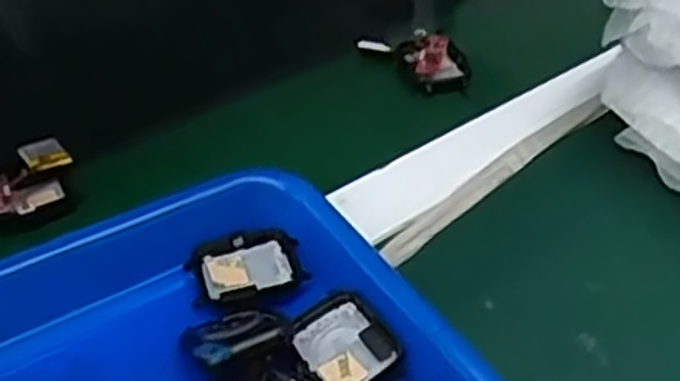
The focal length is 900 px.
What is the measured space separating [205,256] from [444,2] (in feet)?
2.324

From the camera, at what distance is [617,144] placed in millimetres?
473

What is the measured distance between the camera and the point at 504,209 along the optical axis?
1.463 feet

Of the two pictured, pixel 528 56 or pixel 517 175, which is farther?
pixel 528 56

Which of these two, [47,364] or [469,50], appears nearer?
[47,364]

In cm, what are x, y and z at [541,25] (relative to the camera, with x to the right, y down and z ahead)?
(21.8, -17.8, 95.7)

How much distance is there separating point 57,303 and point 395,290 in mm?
137

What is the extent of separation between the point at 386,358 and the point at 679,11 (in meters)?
0.215

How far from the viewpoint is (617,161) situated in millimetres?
469

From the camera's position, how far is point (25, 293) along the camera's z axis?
1.245ft

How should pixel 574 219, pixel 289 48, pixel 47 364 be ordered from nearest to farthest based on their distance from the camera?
pixel 47 364 → pixel 574 219 → pixel 289 48

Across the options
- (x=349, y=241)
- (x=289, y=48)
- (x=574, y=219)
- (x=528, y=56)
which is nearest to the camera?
(x=349, y=241)

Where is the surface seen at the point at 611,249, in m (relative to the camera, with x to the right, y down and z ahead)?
(0.131, 0.028, 0.427)

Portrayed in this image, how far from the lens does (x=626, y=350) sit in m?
0.388

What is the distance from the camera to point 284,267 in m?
0.390

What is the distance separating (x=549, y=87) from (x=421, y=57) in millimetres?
90

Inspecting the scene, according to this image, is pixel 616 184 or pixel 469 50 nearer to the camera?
pixel 616 184

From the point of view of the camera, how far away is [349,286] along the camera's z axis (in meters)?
0.372

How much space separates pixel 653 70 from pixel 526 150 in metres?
0.077

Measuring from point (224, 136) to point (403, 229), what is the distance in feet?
0.656

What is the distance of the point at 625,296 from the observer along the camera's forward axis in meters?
0.406

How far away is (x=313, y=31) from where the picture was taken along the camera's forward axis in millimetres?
1113

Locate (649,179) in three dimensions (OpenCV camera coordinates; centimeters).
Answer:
(16.2, -0.6, 46.0)
